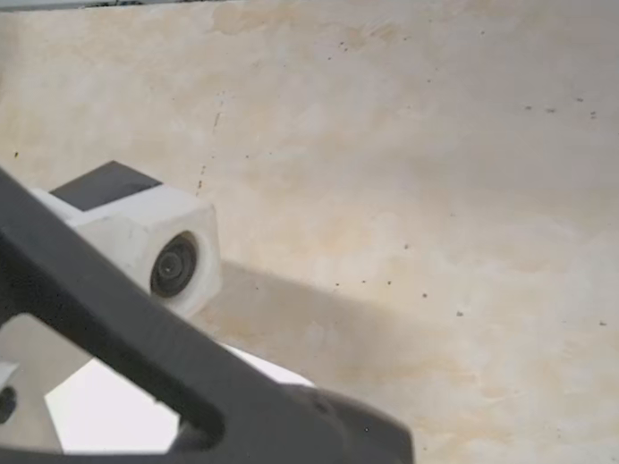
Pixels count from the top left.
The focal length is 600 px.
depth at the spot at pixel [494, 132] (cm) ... 39.5
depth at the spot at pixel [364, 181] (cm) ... 41.4
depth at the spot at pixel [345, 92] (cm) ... 44.3
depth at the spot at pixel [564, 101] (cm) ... 38.7
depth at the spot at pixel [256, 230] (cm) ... 42.9
